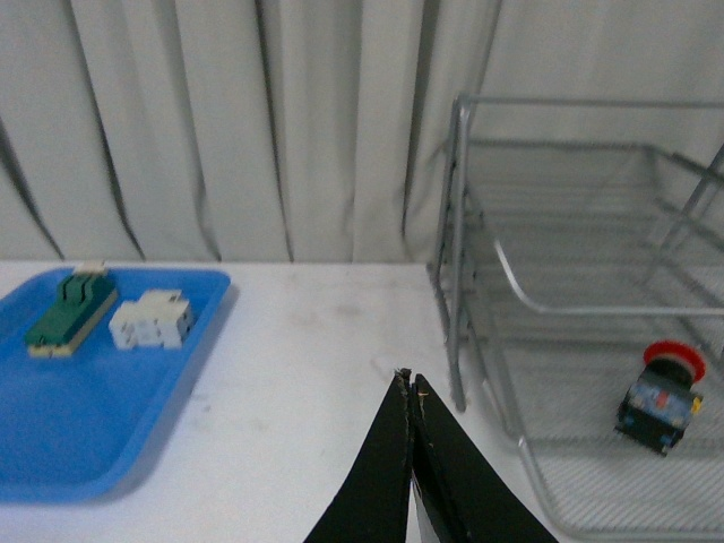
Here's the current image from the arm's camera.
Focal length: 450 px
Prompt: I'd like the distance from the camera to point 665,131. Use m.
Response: 0.558 m

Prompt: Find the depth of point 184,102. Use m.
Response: 0.545 m

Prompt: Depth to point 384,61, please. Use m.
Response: 0.505 m

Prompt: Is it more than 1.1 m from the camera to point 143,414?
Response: No

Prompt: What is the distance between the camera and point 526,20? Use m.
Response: 0.495 m

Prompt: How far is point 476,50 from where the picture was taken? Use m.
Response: 0.512 m

